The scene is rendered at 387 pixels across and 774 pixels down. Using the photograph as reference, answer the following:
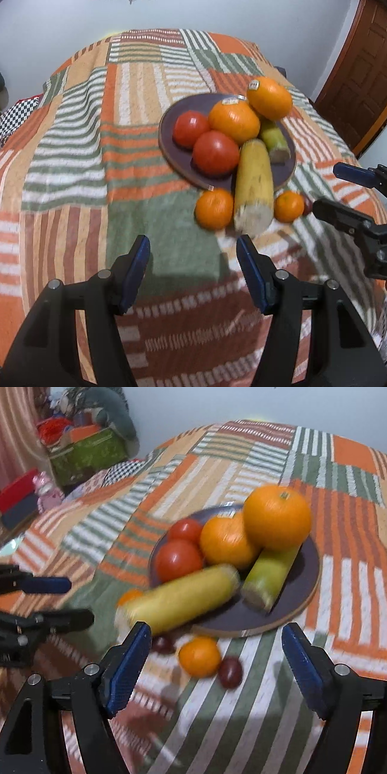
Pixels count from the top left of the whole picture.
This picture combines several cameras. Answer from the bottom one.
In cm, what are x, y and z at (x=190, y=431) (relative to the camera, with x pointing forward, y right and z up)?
(48.1, -1.8, 39.7)

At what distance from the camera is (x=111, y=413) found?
42.65 inches

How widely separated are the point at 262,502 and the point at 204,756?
20.7 centimetres

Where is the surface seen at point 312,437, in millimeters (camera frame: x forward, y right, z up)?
(400, 293, 364)

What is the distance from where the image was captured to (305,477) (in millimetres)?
334

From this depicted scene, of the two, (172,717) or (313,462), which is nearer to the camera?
(172,717)

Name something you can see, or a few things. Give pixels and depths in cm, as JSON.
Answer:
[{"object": "yellow corn cob", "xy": [183, 597], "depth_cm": 17.2}, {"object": "dark round plate", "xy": [306, 564], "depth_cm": 20.4}]

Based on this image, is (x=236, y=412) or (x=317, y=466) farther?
(x=236, y=412)

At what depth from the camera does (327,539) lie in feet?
0.80

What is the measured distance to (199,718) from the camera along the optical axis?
0.14 metres

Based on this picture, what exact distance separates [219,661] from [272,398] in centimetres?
128.6

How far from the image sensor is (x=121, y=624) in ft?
0.54

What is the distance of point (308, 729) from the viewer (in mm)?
114

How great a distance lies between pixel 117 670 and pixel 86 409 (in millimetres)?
1717

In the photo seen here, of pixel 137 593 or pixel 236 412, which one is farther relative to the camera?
pixel 236 412

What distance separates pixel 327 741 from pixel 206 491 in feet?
1.20

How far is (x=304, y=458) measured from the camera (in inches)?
14.53

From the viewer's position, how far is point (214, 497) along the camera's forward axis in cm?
33.7
